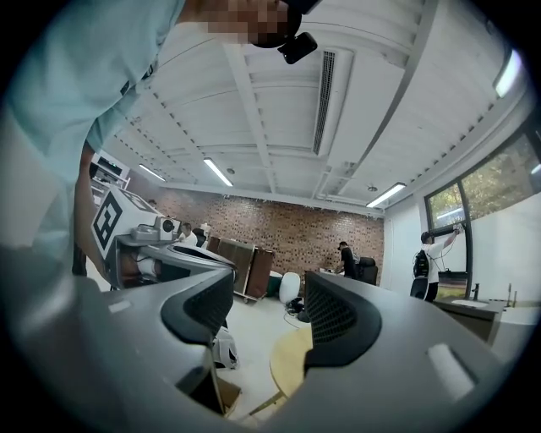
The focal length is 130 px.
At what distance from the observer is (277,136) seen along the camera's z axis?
2.343 m

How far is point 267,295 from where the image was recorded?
6.903 feet

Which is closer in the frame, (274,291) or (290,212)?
(274,291)

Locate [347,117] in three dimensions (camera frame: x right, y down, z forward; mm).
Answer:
(929, -1134, 1193)

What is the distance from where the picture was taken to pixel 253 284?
2.183 meters

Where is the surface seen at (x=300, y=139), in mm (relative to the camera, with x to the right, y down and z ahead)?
(593, -1413, 2243)

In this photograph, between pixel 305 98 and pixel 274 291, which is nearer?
pixel 305 98

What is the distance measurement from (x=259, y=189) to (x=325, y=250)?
263.7 cm

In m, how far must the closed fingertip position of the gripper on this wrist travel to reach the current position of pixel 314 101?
2.146

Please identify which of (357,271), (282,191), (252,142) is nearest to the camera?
(357,271)

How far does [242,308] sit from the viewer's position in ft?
4.982

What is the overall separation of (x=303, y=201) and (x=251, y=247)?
2.083 metres

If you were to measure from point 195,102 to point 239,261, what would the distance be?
3116 mm

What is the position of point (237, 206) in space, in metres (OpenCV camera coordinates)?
(-0.997, -0.164, 3.905)

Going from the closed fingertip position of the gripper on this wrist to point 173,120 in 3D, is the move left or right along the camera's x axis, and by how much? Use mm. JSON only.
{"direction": "left", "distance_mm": 2240}

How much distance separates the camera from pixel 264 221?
3.677 m

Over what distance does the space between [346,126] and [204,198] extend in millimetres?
4415

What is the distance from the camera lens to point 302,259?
3283mm

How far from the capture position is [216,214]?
3.967 metres

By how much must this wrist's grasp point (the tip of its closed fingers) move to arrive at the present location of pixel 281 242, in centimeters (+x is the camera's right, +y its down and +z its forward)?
(31.6, 78.8, 336.6)

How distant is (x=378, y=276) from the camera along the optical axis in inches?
109.76

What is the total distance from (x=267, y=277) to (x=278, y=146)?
268.2cm

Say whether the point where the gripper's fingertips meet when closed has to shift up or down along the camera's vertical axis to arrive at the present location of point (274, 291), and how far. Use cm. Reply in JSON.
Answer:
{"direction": "down", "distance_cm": 150.9}

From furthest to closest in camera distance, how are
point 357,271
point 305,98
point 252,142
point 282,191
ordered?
point 282,191 → point 252,142 → point 357,271 → point 305,98

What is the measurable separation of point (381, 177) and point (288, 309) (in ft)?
11.452

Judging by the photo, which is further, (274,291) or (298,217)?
(298,217)

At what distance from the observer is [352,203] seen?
3371 millimetres
